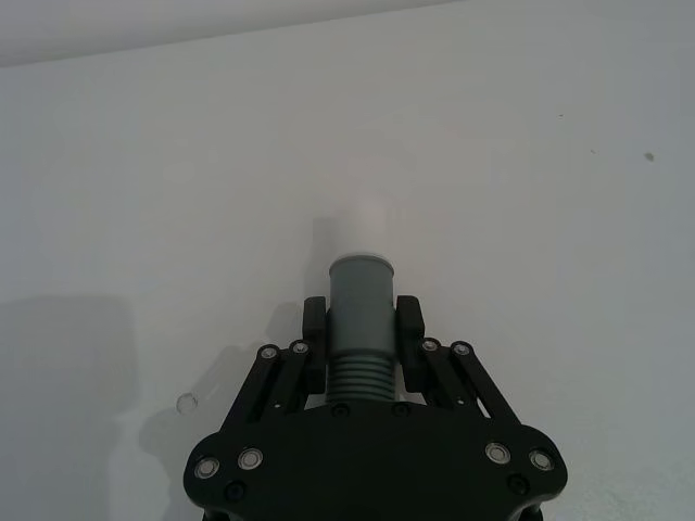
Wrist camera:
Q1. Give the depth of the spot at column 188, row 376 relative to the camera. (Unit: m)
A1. 0.180 metres

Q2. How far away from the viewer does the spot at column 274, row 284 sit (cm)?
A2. 20.2 centimetres

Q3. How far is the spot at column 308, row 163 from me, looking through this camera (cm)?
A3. 23.1 centimetres

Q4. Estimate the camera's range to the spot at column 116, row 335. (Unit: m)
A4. 0.186 metres

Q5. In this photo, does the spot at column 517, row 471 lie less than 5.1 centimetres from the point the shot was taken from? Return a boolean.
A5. False

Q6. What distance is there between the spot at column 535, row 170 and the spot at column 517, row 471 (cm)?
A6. 17.3 centimetres

